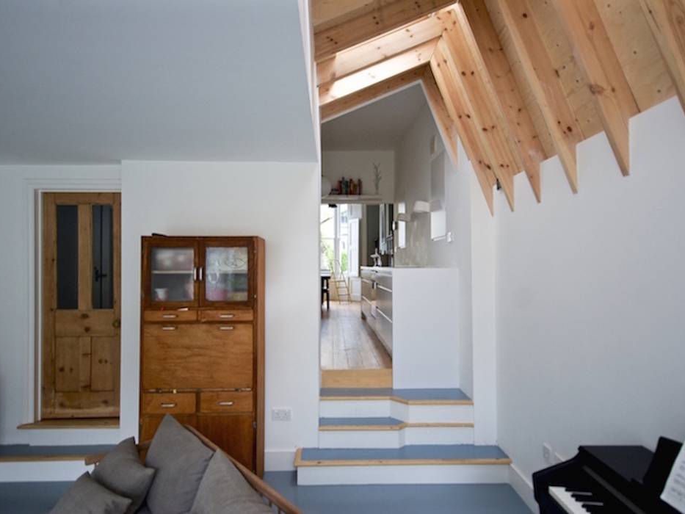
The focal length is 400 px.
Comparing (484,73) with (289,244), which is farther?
(289,244)

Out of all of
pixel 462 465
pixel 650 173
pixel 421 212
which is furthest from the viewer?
pixel 421 212

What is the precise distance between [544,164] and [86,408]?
14.2ft

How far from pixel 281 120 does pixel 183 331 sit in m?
1.71

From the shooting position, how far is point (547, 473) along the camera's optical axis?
6.02ft

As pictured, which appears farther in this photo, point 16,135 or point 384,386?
point 384,386

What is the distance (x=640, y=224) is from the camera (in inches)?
72.0

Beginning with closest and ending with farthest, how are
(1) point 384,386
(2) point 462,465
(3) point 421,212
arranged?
(2) point 462,465 → (1) point 384,386 → (3) point 421,212

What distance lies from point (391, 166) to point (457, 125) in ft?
13.0

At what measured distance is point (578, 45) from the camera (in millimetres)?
1852

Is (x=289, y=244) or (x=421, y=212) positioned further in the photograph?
(x=421, y=212)

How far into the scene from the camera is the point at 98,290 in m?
3.71

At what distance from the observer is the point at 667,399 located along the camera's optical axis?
1.68 meters

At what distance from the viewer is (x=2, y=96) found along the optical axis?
2.03 meters

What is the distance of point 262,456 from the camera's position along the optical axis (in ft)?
10.7

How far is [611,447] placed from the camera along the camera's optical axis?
1824 millimetres

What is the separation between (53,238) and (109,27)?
2984mm

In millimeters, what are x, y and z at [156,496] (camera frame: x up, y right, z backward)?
(-1259, -982, -2123)

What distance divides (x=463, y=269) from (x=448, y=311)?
48 centimetres

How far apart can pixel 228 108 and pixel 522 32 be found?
171 cm

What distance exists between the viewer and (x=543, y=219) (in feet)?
8.89

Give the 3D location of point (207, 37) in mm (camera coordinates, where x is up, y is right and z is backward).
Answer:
(823, -507, -1514)

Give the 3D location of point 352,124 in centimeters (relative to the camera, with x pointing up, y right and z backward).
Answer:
(191, 14, -581)
